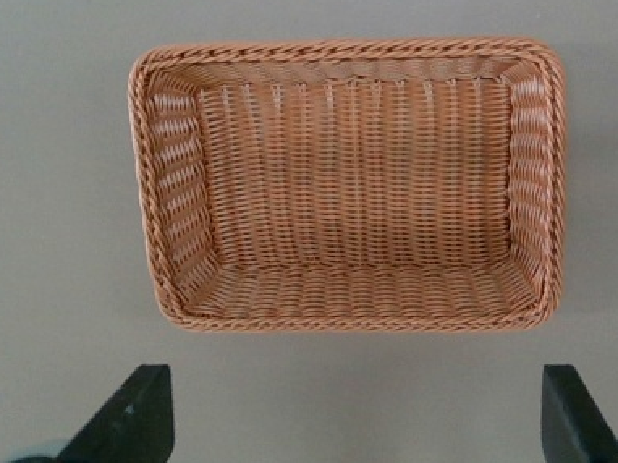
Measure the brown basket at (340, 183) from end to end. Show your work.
Physical size ≈ 33.7 cm
Endpoints: (141, 191), (563, 182)
Apparent size = √((563 − 141)² + (191 − 182)²) = 422 px
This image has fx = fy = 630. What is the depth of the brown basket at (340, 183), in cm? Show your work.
Distance = focal length × physical size ÷ apparent size = 630 × 33.7 ÷ 422 = 50.3 cm
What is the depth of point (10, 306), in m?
0.600
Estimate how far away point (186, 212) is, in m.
0.543
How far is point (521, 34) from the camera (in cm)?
53.2
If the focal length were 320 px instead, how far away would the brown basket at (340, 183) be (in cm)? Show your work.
Distance = focal length × physical size ÷ apparent size = 320 × 33.7 ÷ 422 = 25.6 cm
